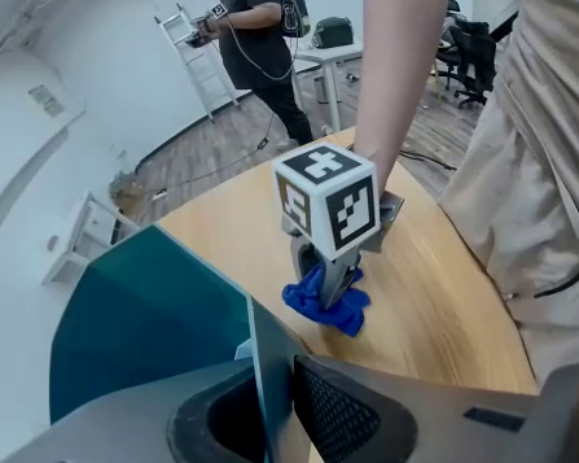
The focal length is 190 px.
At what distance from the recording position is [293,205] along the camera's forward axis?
0.176 meters

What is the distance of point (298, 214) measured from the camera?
0.577 feet

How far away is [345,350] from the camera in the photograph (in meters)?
0.295

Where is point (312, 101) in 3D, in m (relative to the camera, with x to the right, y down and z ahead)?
(0.323, -1.820, 2.551)

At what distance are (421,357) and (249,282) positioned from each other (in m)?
0.369

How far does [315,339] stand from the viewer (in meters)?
0.319

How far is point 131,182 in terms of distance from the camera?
2582mm

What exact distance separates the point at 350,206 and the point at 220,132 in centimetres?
321.2

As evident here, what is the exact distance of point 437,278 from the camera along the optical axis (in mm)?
317

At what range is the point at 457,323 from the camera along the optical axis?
0.859 ft

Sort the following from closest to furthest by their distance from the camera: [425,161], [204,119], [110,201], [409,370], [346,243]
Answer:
[346,243], [409,370], [425,161], [110,201], [204,119]

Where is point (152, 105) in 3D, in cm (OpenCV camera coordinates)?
(-230.0, -223.4, 273.3)

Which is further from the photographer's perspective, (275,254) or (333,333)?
(275,254)

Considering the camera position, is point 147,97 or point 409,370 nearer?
point 409,370

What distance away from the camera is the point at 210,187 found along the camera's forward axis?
2.058 meters

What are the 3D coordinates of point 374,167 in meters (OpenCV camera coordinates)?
(0.069, -0.053, 0.152)

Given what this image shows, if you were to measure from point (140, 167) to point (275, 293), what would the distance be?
4.245 meters

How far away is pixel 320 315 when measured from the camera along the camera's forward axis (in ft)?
0.817

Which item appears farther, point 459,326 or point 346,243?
point 459,326

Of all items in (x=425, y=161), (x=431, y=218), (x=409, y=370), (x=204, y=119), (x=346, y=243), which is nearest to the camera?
(x=346, y=243)

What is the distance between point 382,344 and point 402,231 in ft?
0.770

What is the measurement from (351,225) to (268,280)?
289 millimetres

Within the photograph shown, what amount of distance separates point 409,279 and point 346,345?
6.81 inches
